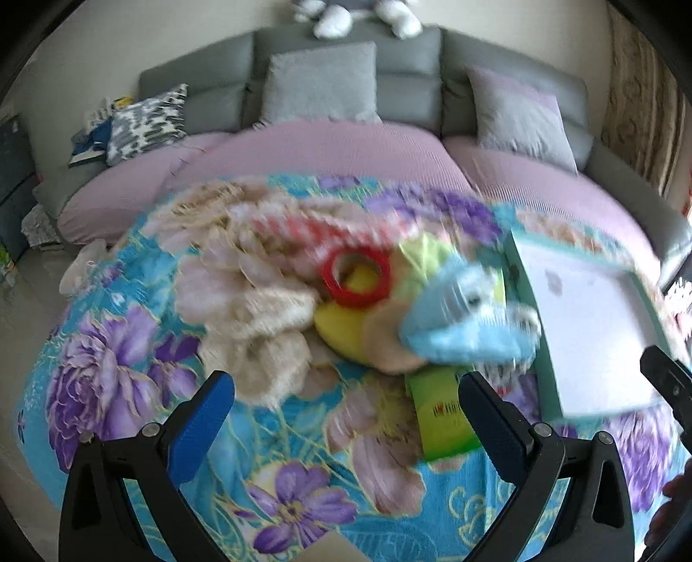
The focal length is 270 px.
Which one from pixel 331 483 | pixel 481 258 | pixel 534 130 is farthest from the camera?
pixel 534 130

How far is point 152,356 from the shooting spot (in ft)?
0.646

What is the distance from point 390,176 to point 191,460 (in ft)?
1.569

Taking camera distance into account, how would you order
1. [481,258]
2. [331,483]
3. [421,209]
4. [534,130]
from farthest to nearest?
[534,130] → [421,209] → [481,258] → [331,483]

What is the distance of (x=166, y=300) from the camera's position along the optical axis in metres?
0.241

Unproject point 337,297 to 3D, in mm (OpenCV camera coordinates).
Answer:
(-5, 0, 199)

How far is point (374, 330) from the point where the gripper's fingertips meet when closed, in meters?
0.050

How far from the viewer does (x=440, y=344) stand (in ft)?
0.434

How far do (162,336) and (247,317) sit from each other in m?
0.115

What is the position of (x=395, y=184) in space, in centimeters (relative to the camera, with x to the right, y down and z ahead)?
(8.2, -18.5, 40.2)

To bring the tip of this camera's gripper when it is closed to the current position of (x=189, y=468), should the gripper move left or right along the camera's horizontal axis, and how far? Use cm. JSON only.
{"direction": "left", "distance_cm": 4.9}

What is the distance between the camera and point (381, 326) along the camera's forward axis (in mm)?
174

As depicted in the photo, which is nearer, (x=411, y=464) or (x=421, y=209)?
(x=411, y=464)

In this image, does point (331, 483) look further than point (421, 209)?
No

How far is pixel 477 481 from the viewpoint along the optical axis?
137 mm

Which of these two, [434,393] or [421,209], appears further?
[421,209]

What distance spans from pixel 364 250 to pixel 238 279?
0.134m

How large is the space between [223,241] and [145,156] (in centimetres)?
84.9

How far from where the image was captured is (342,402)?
185mm

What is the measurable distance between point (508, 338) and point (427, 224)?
0.735ft

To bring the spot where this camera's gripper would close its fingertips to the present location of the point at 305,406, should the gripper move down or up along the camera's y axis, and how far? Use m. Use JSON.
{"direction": "down", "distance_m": 0.045}

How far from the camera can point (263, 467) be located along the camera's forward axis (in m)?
0.148

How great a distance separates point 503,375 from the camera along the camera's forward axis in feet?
0.577

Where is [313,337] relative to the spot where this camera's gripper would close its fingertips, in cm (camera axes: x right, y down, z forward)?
(-2.6, -0.1, 9.2)

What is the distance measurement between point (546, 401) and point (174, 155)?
101.3cm

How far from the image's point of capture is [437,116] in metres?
0.771

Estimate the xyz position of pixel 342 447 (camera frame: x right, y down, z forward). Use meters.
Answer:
(-0.001, 0.102, 0.160)
